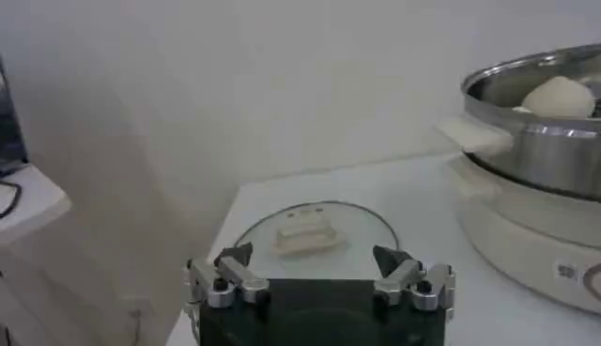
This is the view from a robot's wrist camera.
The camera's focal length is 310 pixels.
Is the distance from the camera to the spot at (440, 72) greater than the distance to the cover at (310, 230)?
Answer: Yes
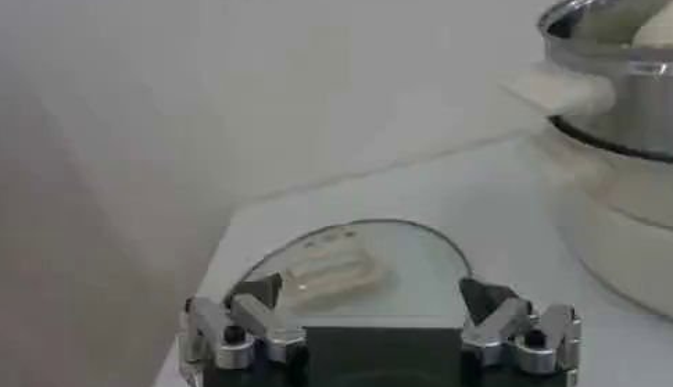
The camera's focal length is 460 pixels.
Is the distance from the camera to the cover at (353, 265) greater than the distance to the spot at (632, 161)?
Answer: Yes
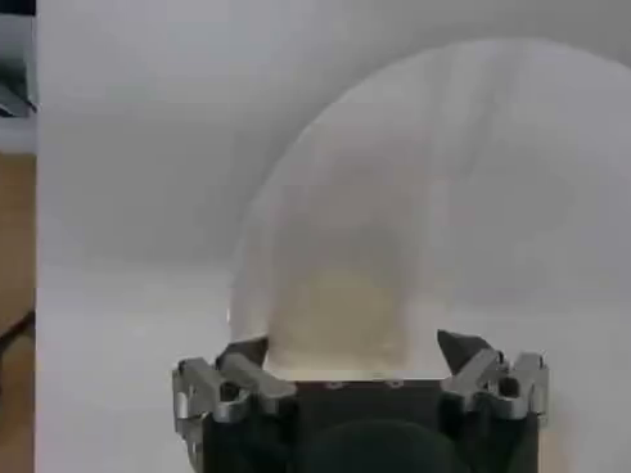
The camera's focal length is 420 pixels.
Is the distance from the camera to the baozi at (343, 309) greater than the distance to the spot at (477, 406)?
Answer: Yes
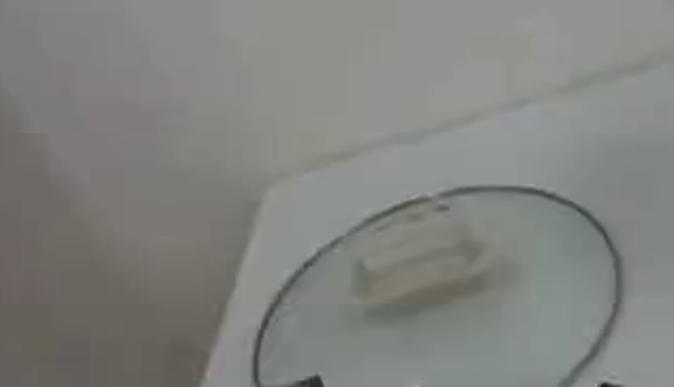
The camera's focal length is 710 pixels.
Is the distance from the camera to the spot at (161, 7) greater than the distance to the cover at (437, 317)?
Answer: Yes
